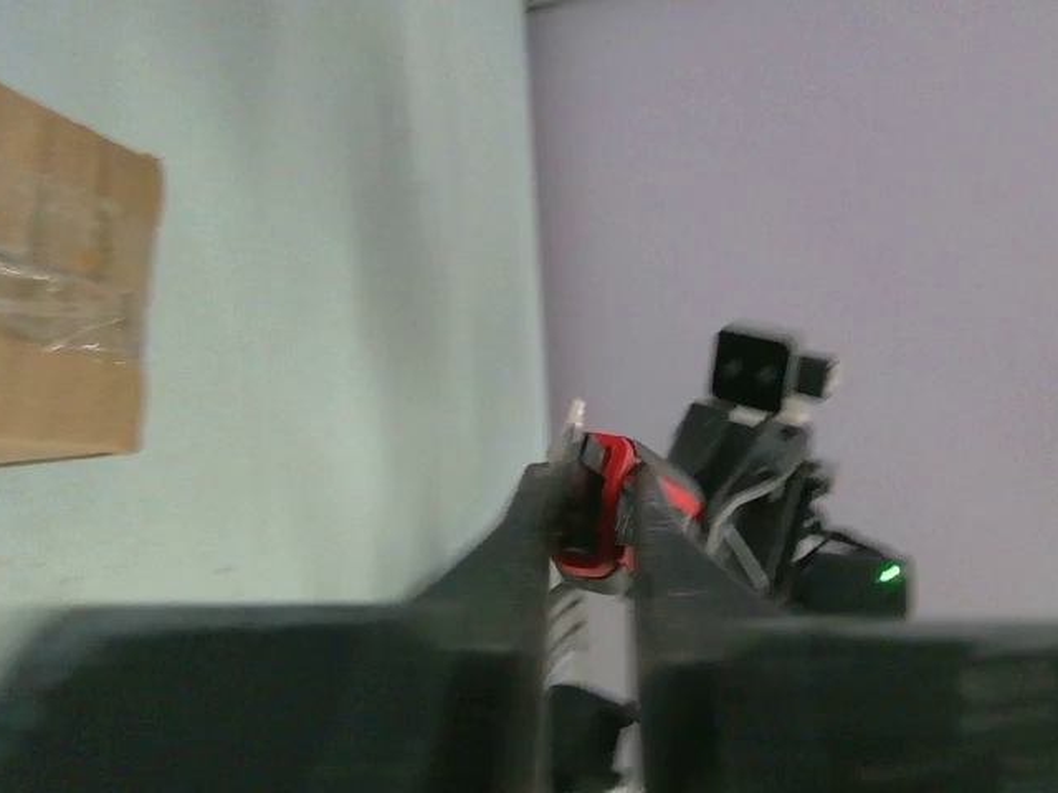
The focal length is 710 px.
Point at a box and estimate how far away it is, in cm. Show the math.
Location: (30, 199)
Opposite edges: (31, 101), (31, 461)
Span in the image = 461 - 101 = 360 px
Actual span ≈ 10.0 cm
Distance = focal length × actual span / span in the image = 710 × 10.0 / 360 = 19.7 cm
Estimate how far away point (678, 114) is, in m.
0.81
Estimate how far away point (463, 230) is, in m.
0.67
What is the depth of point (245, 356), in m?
0.41
